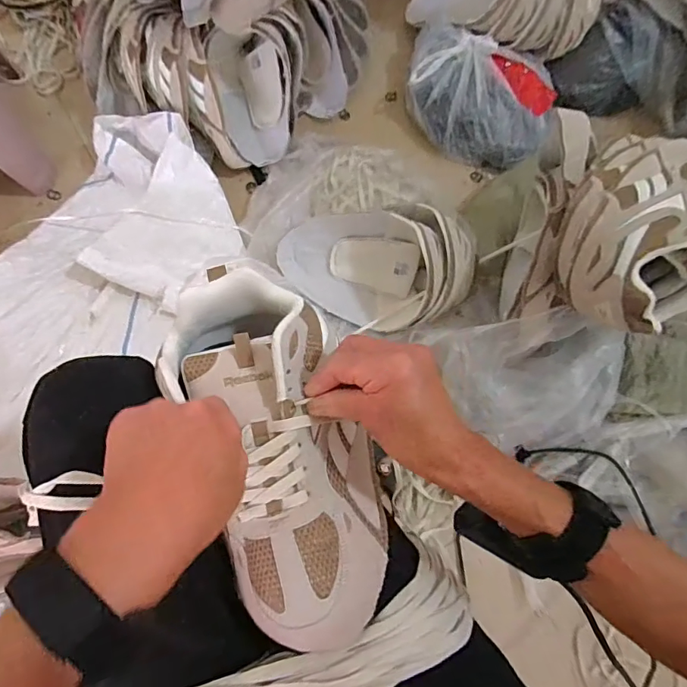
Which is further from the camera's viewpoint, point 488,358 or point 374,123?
point 374,123

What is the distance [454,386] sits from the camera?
68.3 centimetres

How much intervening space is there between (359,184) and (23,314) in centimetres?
53.1

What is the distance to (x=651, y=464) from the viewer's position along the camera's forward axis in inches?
26.16

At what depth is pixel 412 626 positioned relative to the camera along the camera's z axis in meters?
0.321

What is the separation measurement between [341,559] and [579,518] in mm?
146

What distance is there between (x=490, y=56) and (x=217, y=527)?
0.887 metres

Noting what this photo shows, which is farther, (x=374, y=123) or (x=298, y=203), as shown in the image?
(x=374, y=123)

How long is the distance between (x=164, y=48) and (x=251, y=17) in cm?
14.2

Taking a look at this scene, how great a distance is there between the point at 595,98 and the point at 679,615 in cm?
92.0

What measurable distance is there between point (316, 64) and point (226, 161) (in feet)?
0.782

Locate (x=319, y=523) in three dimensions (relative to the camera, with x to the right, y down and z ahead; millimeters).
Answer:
(-17, 120, 311)

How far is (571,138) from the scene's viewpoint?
1.945 ft

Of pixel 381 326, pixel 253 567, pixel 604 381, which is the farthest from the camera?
pixel 381 326

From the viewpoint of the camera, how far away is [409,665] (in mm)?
313

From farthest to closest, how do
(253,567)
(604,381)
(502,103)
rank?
(502,103) → (604,381) → (253,567)

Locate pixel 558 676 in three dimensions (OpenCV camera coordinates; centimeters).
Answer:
(29.6, 46.5, 66.8)

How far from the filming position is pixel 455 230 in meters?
0.684

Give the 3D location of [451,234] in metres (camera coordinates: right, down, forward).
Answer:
(0.146, -0.149, 0.682)

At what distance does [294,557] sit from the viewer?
0.298 meters

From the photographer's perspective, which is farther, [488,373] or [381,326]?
[381,326]

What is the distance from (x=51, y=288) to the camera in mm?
668

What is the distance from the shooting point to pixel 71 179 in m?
0.799
